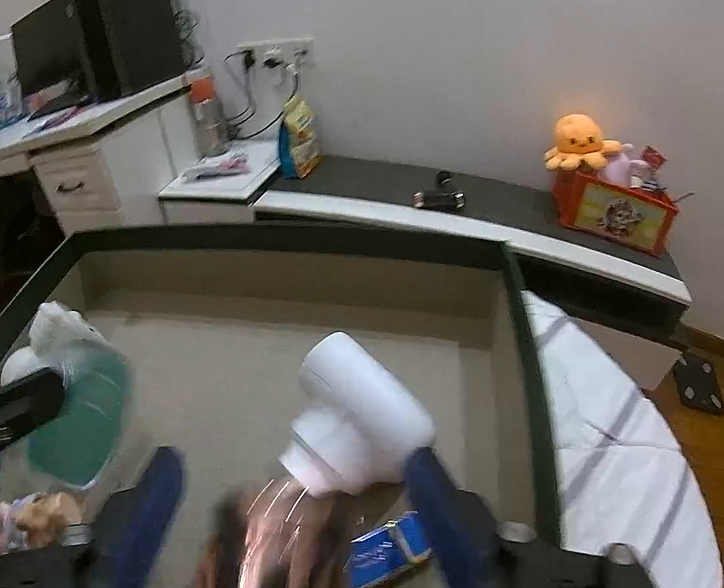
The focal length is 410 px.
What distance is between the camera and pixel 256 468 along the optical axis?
164mm

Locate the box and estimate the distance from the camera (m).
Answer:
(287, 244), 0.224 m

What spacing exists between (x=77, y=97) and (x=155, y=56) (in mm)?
386

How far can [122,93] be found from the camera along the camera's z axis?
875 mm

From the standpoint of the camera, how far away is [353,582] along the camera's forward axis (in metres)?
0.115

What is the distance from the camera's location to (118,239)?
0.750 ft

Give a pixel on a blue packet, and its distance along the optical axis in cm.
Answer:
(388, 551), 12.4 cm

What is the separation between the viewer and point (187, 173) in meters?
1.088

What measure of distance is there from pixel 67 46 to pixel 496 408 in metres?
1.581

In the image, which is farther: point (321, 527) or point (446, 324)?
point (446, 324)

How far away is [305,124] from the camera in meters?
1.080

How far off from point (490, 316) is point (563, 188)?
3.149ft

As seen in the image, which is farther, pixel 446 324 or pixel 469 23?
pixel 469 23

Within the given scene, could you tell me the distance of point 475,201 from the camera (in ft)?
3.342

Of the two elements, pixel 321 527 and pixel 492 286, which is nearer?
pixel 321 527

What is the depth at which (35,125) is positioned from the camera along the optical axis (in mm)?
938

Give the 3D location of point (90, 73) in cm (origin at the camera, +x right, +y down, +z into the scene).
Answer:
(-70.4, -66.0, 82.2)

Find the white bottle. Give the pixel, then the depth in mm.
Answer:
(358, 414), 135 mm

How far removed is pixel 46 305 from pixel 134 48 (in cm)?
106.6

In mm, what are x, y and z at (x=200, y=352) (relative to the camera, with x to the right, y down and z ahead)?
(-91, 32, 215)
